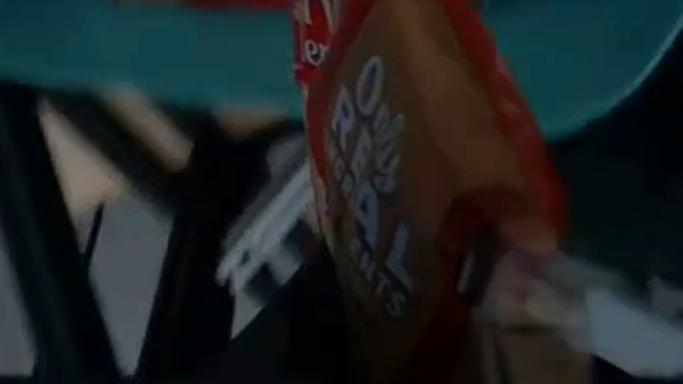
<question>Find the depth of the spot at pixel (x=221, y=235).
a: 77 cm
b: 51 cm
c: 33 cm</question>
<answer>c</answer>
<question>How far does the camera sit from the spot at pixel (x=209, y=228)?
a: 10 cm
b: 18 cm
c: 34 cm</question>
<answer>c</answer>
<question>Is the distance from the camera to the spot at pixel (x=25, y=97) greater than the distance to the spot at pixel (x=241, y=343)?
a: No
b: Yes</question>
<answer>b</answer>
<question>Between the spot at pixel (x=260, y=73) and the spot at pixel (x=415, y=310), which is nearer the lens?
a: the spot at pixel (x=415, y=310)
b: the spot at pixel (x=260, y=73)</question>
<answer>a</answer>
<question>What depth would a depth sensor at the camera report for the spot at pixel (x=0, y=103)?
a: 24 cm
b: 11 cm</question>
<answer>a</answer>
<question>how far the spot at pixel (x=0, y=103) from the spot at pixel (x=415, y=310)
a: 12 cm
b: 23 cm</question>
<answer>b</answer>
